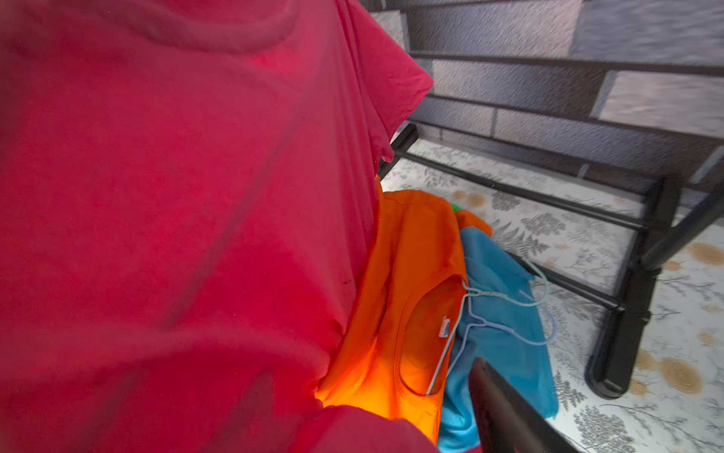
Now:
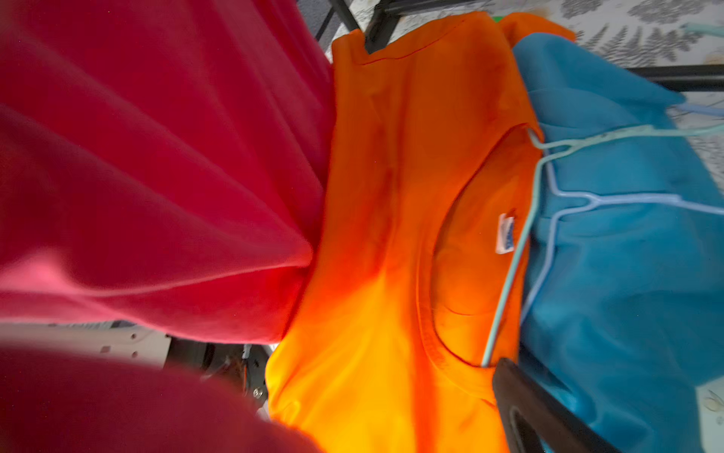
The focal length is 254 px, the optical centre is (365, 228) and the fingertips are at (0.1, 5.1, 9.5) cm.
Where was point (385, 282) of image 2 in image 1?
[378, 342]
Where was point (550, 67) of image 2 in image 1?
[477, 248]
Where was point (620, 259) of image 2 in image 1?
[490, 353]
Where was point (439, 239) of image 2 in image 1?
[409, 321]
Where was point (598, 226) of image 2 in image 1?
[485, 335]
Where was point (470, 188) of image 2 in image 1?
[428, 296]
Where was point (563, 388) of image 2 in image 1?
[459, 413]
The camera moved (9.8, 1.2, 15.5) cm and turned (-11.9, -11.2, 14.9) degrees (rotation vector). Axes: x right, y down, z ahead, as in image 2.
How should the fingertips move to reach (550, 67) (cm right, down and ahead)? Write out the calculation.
Match in image 1: (477, 248)
Lens distortion: small, but non-square pixels can throw off triangulation
Estimated depth ≈ 20.1 cm
Right of the camera ≈ 14.7 cm
Down from the camera ≈ -11.9 cm
Offset = (right, down, depth) - fingertips = (14.7, -11.9, 20.1) - (0.1, 5.1, 9.5) = (14.6, -17.0, 10.6) cm
Would the fingertips close on that exact spot? no
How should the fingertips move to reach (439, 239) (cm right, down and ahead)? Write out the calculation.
Match in image 1: (409, 321)
Lens distortion: small
Without the rotation = (409, 321) rotated by (11.9, 11.2, -14.9) degrees = (475, 248)
Disparity in x = 475 - 439 = 36 px
Pixels from centre = 475 - 365 = 110 px
Depth = (focal length × move right - pixels from centre × move ahead) / disparity = (254 × 9.8 - 110 × 15.5) / 36 = (2489.2 - 1705) / 36 = 784.2 / 36 = 21.8 cm
Right of the camera = (x - centre x) × depth / focal length = (439 - 365) × 21.8 / 254 = 6.4 cm
Down from the camera = (y - centre y) × depth / focal length = (239 - 228) × 21.8 / 254 = 0.9 cm
Offset = (right, down, depth) - fingertips = (6.4, 0.9, 21.8) - (0.1, 5.1, 9.5) = (6.3, -4.2, 12.3) cm
Would the fingertips close on that exact spot? no
